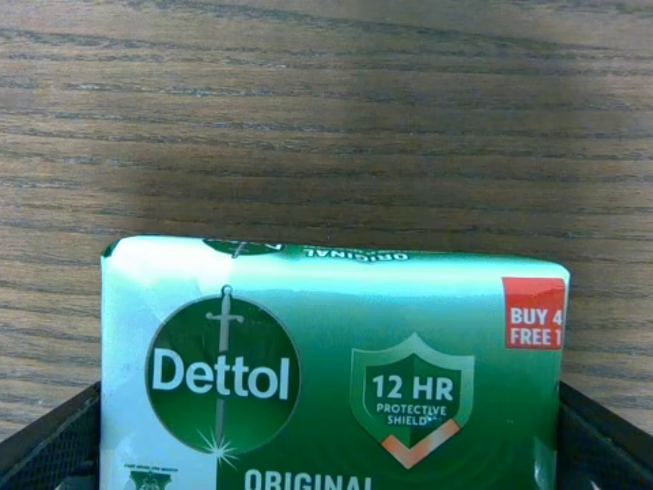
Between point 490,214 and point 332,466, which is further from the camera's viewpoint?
point 490,214

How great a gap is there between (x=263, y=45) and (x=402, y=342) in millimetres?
77

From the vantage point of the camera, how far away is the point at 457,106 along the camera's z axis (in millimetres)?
106

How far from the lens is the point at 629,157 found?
10.5 centimetres

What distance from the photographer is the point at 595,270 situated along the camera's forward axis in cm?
10.5

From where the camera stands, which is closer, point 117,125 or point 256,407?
point 256,407

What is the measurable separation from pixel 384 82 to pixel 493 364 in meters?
0.068

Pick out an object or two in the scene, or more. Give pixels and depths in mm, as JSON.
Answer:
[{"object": "green-and-white Dettol soap packet", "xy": [332, 374], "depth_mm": 77}]

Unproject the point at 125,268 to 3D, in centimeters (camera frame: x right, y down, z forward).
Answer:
(-3.5, 0.4, 7.6)

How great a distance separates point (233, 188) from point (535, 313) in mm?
70

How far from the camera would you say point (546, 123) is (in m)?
0.106

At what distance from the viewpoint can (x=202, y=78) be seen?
106mm

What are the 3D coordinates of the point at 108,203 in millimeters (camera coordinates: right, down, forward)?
(-53, -10, 106)

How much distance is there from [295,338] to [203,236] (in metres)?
0.042

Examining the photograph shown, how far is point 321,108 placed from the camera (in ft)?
0.348

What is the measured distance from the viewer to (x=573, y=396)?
0.260 ft

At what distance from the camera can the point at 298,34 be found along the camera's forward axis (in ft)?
0.349
